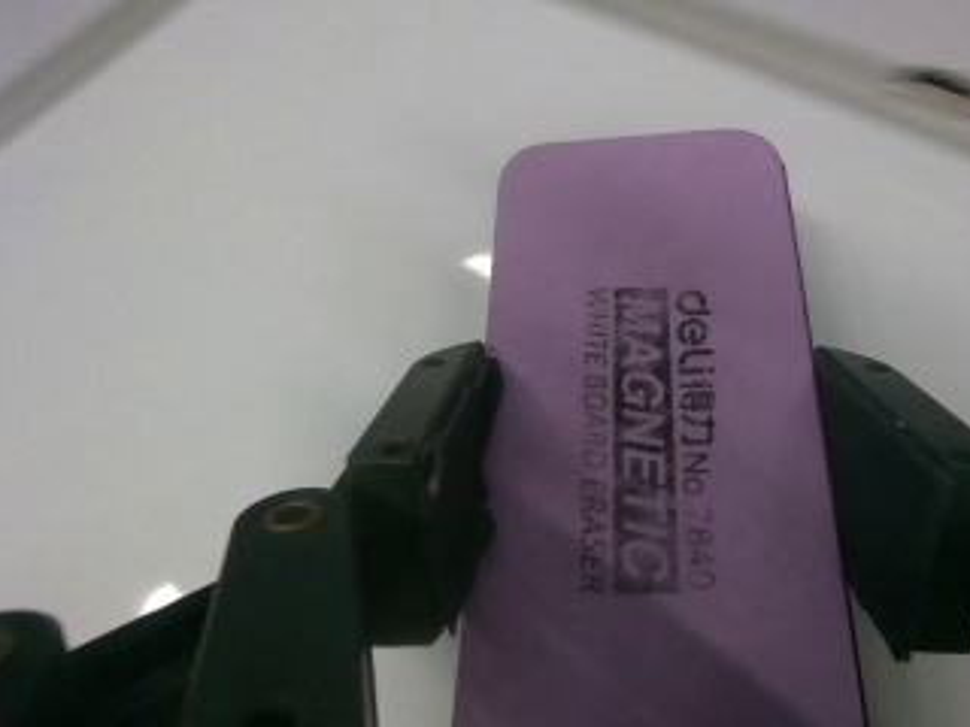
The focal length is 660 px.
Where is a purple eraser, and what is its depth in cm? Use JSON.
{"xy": [659, 616], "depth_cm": 7.6}
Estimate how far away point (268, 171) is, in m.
0.163
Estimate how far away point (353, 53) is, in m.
0.178
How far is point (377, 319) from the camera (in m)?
0.141
